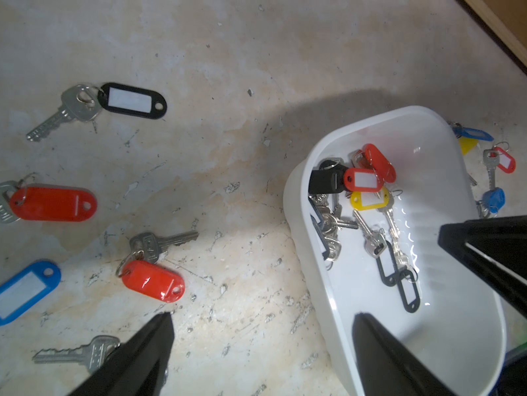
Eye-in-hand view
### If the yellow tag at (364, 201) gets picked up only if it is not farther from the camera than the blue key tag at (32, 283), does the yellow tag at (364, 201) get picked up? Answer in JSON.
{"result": "no"}

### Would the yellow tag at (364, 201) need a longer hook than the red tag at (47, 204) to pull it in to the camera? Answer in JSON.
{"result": "yes"}

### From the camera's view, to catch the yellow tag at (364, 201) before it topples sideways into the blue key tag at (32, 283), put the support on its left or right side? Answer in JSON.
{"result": "left"}

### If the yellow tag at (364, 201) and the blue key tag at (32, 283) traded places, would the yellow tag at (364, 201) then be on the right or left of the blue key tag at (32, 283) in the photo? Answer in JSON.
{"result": "left"}

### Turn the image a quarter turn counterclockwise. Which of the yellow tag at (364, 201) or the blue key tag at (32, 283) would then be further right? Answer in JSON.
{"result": "the blue key tag"}

